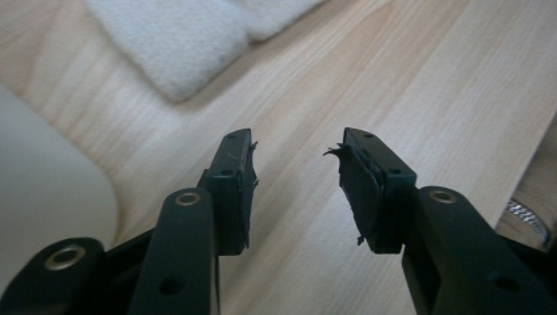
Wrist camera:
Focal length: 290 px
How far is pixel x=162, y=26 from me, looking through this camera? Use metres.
0.151

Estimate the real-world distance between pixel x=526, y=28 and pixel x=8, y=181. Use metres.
0.306

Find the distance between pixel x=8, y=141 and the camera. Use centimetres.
13.1

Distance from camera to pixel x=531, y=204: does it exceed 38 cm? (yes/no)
no

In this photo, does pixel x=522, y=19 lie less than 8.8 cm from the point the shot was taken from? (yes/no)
no

